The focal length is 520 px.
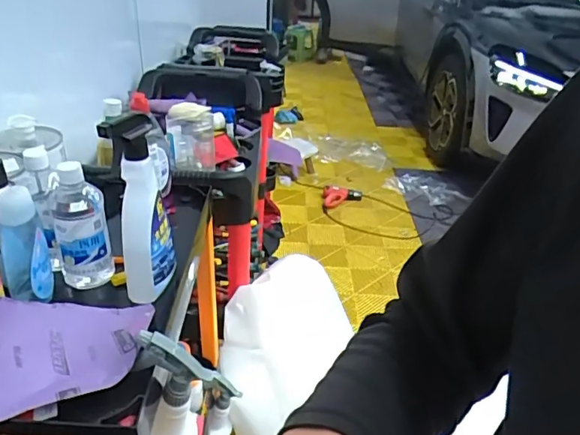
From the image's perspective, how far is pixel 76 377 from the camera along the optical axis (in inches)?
22.46

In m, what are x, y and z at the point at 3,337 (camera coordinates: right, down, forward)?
(-0.308, 0.130, 0.555)

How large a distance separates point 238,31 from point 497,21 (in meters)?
1.414

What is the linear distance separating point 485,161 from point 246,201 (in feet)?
6.425

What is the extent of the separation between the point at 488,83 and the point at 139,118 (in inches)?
86.88

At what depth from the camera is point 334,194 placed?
2.844 meters

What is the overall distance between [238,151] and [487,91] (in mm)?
1586

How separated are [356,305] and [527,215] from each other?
2.057 m

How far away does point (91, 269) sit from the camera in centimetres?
71.0

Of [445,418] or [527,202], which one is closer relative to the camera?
[527,202]

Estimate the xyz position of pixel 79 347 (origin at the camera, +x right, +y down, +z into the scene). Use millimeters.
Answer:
(-246, 153, 605)

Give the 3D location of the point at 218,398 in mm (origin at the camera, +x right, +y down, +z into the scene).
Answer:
(-151, 384, 1094)

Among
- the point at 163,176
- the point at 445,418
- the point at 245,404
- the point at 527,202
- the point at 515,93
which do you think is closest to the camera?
the point at 527,202

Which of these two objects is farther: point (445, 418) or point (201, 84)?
point (201, 84)

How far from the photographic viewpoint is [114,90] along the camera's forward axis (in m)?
1.903

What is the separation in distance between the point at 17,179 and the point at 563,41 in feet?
8.501

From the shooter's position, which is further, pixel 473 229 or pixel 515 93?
pixel 515 93

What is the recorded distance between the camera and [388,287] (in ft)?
7.898

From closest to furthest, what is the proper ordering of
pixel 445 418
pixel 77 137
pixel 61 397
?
pixel 445 418 < pixel 61 397 < pixel 77 137

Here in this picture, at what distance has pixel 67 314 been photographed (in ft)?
2.038

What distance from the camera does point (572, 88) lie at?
280mm

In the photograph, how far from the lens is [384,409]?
1.031 ft

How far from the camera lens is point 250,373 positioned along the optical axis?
1165 millimetres
